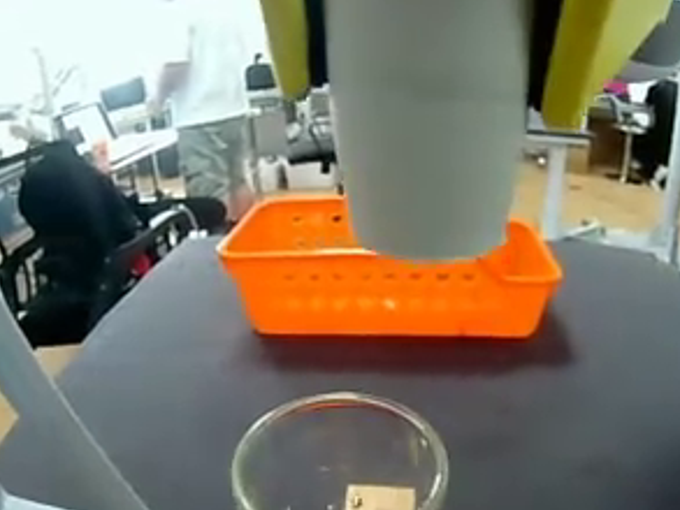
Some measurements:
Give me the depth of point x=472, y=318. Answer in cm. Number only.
41.2
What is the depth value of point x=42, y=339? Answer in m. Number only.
1.121
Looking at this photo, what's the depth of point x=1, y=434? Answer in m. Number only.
1.444
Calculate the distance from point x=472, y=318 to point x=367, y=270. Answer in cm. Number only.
10.1
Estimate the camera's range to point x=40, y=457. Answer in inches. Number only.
12.7
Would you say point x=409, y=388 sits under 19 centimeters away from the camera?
No
